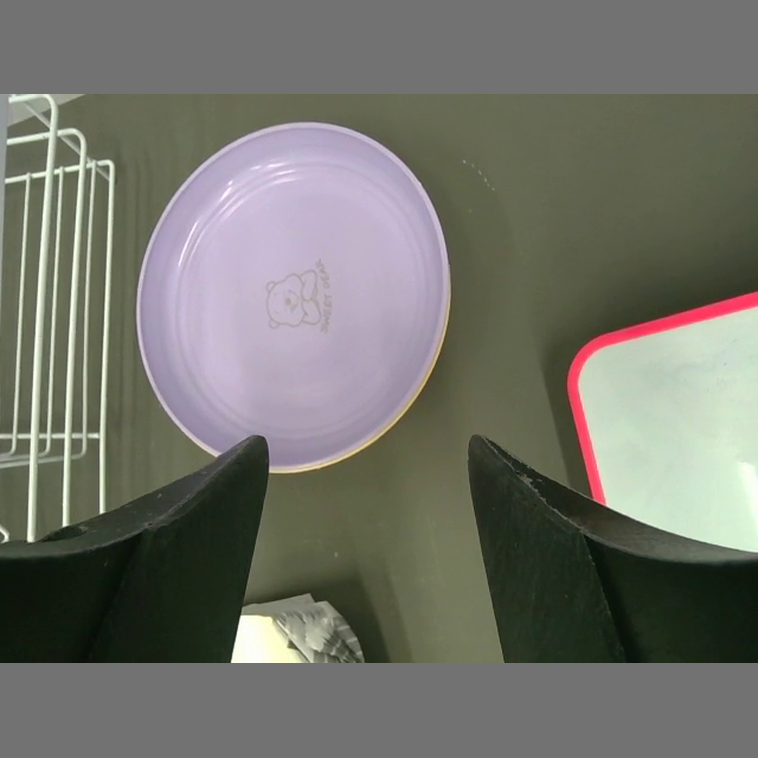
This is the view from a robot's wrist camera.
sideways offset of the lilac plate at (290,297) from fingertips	5.2 cm to the left
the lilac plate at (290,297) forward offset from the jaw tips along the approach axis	15.3 cm
